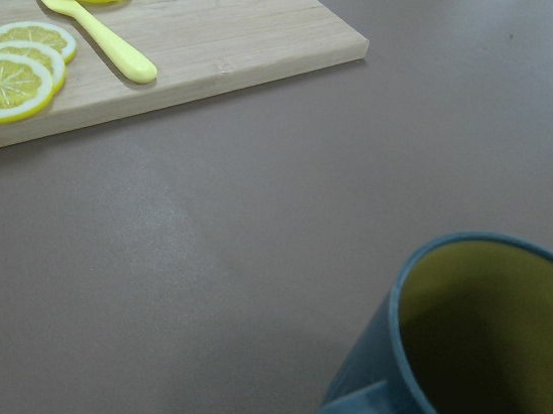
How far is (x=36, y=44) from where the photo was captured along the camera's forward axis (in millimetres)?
301

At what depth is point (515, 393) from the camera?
7.32 inches

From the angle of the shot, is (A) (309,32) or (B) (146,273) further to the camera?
(A) (309,32)

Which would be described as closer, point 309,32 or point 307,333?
point 307,333

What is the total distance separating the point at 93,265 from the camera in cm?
23.1

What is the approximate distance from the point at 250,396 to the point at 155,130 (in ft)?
0.597

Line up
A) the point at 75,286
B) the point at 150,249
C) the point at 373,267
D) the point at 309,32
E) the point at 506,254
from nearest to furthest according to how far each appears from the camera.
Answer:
the point at 506,254 < the point at 75,286 < the point at 150,249 < the point at 373,267 < the point at 309,32

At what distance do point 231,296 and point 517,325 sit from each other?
0.414 ft

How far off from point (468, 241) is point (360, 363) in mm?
54

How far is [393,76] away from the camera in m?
0.408

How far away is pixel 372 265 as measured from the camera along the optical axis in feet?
0.869

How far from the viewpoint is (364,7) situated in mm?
491

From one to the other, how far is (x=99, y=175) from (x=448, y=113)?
0.273 m

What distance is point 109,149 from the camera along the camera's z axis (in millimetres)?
287

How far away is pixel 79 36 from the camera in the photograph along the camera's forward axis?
0.331m

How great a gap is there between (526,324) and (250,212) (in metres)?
0.152

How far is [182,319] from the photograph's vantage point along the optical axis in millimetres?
221

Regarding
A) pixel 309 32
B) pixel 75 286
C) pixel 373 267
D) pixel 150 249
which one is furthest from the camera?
pixel 309 32

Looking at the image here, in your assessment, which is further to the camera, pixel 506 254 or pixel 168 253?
pixel 168 253

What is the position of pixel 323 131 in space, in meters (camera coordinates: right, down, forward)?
(0.033, -0.054, 0.339)

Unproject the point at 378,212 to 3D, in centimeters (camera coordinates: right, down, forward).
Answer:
(6.4, 0.3, 29.5)

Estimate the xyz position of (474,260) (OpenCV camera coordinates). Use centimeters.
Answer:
(6.9, 1.9, 16.6)

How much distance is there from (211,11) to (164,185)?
19.0 centimetres
